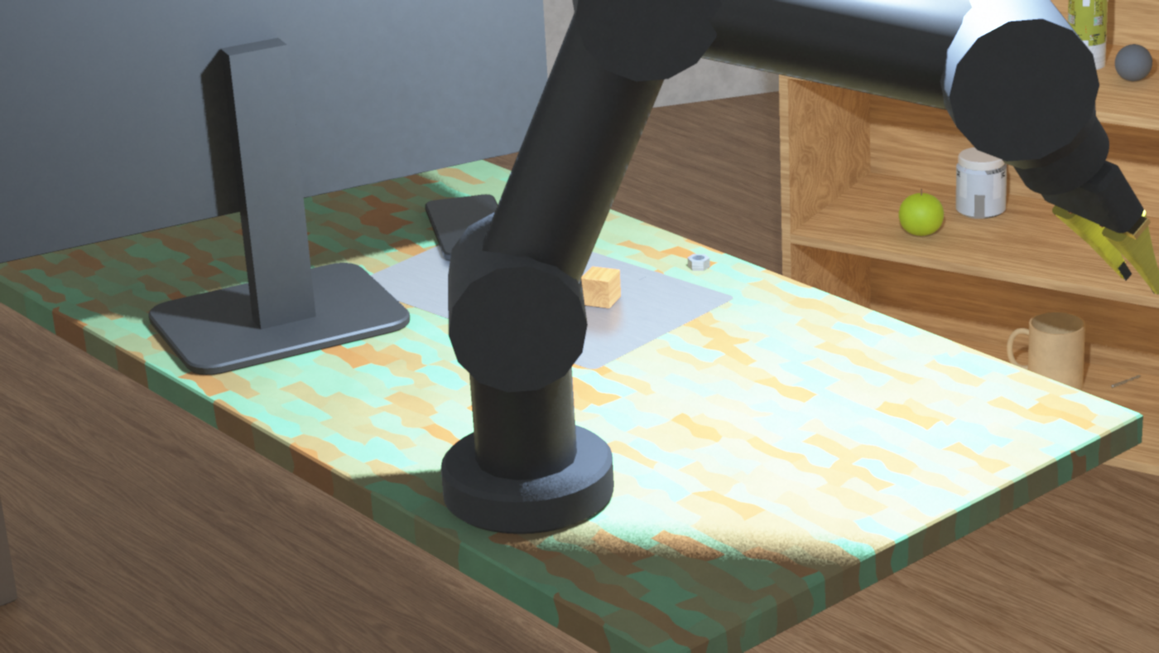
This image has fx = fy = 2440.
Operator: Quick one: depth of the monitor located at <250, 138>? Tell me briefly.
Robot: The monitor located at <250, 138> sits 2.22 m from the camera.
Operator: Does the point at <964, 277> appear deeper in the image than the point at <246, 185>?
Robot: Yes
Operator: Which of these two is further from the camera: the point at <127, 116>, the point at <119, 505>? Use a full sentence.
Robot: Given the point at <127, 116> and the point at <119, 505>, the farther one from the lens is the point at <119, 505>.
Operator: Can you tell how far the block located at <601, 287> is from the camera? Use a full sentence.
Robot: The camera is separated from the block located at <601, 287> by 2.32 m.
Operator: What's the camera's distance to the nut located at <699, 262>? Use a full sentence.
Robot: The z-distance from the camera to the nut located at <699, 262> is 2.39 m.
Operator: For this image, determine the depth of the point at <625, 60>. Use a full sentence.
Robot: The image puts the point at <625, 60> at a depth of 1.79 m.
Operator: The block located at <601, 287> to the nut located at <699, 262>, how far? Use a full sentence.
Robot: The vector from the block located at <601, 287> to the nut located at <699, 262> has a length of 0.12 m.
